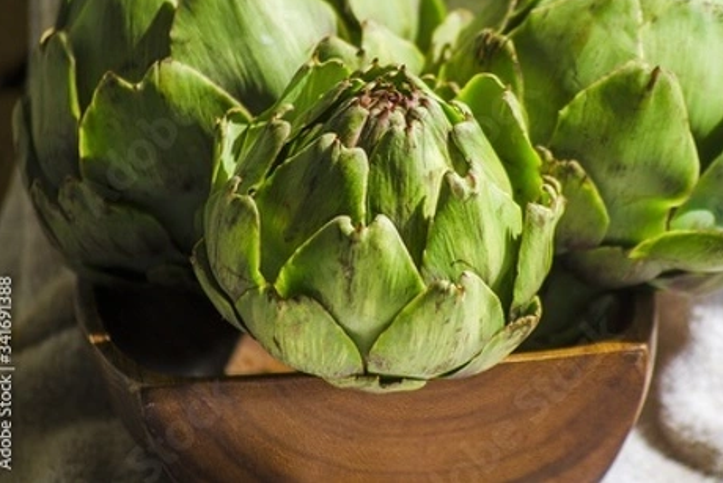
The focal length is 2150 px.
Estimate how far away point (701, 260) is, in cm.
59.5
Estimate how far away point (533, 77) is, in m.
0.59
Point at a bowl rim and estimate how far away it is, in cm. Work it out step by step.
Location: (151, 376)
Endpoints: (90, 343), (656, 339)
Size in pixels = √((656 − 90)² + (343 − 339)²) = 566 px
Real size ≈ 15.6 cm
Distance from the camera = focal length × real size ÷ size in pixels = 2150 × 15.6 ÷ 566 = 59.3 cm
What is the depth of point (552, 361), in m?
0.57
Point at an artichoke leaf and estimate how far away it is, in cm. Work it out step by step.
Location: (154, 142)
Endpoints: (150, 68), (184, 249)
Size in pixels = √((184 − 150)² + (249 − 68)²) = 184 px
Real size ≈ 5.0 cm
Distance from the camera = focal length × real size ÷ size in pixels = 2150 × 5.0 ÷ 184 = 58.4 cm
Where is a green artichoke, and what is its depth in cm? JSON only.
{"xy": [192, 66], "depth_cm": 58.4}
